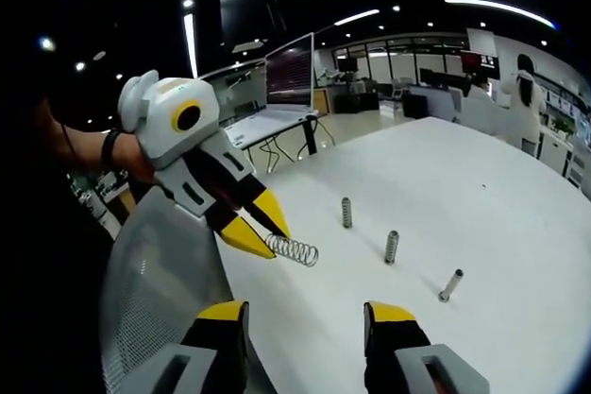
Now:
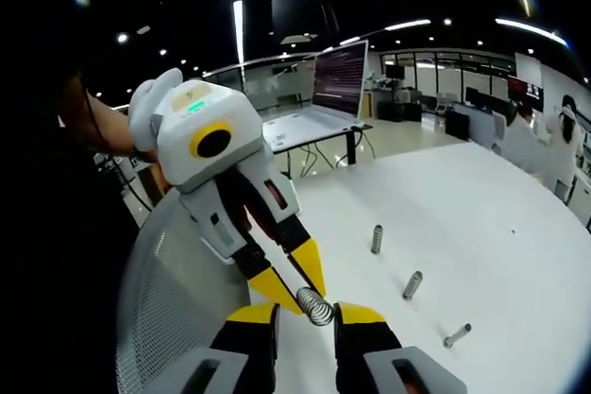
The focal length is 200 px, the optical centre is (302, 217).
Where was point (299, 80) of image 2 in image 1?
[254, 88]
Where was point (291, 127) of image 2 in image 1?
[248, 127]
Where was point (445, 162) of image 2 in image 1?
[404, 137]
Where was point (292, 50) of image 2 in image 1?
[244, 58]
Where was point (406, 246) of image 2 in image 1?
[378, 215]
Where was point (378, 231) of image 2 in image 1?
[345, 203]
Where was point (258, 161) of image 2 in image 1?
[218, 139]
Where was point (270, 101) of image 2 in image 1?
[227, 114]
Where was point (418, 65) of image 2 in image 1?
[370, 55]
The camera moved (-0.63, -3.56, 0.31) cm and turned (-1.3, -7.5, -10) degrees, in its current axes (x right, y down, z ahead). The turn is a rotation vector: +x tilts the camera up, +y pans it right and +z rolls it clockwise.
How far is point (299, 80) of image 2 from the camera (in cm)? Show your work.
Same point in image 1: (254, 88)
Lens distortion: too large to triangulate
Estimated depth ≈ 487.8 cm
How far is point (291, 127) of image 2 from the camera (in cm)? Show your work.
Same point in image 1: (248, 127)
Lens distortion: too large to triangulate
Estimated depth ≈ 57.6 cm
